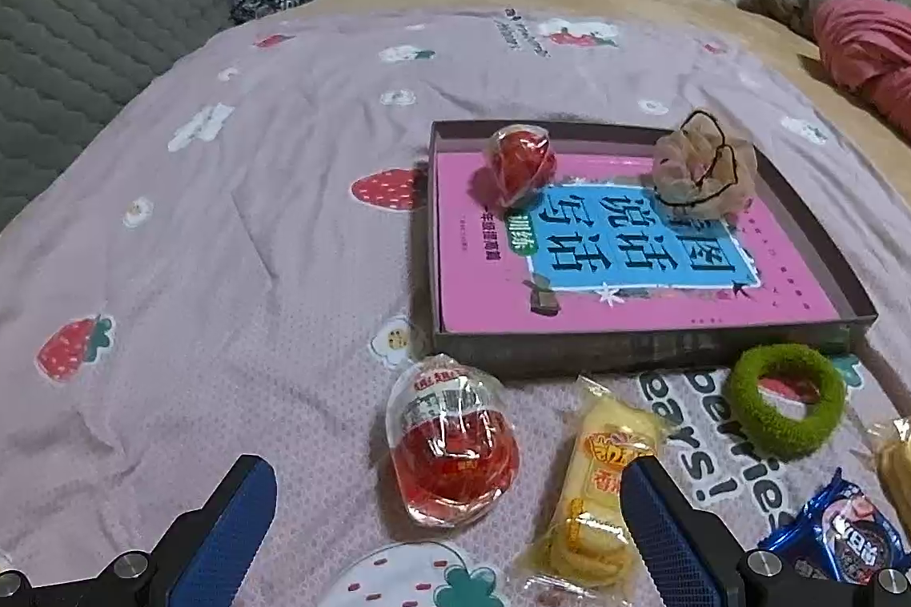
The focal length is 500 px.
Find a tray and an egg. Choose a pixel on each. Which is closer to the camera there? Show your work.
Tray: pixel (629, 349), depth ≈ 25.3 cm
Egg: pixel (453, 444), depth ≈ 18.6 cm
Comparison: 18.6 < 25.3
Answer: egg
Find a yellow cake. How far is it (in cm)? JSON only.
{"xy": [595, 500], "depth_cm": 18.3}
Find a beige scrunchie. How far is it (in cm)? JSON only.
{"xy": [705, 167], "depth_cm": 34.4}
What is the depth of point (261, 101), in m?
0.479
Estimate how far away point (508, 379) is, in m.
0.262
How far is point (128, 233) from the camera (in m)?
0.329
